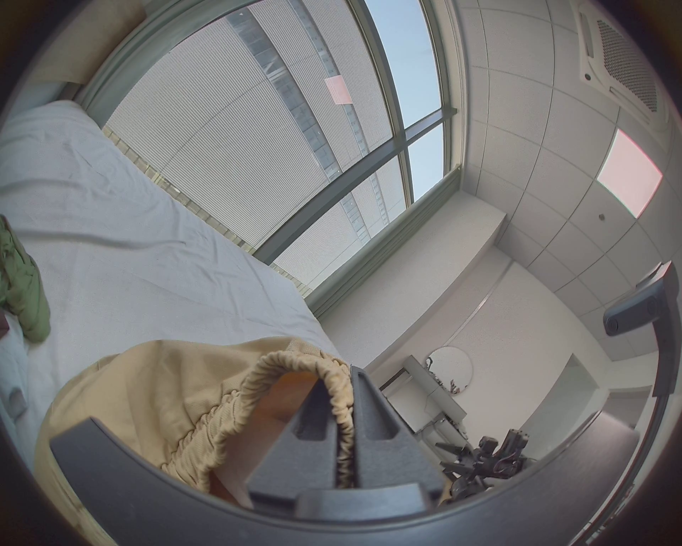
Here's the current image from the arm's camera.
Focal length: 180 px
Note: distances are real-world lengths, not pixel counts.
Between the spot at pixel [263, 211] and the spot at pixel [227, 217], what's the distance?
about 0.27 metres
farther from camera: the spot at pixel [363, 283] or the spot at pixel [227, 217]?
the spot at pixel [363, 283]
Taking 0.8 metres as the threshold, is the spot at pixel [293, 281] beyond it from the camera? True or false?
true
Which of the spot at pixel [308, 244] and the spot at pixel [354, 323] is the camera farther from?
the spot at pixel [354, 323]
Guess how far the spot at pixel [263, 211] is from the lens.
about 1.26 metres
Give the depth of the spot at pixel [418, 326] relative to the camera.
about 2.15 metres
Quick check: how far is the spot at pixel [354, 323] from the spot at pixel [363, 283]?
about 0.50 metres
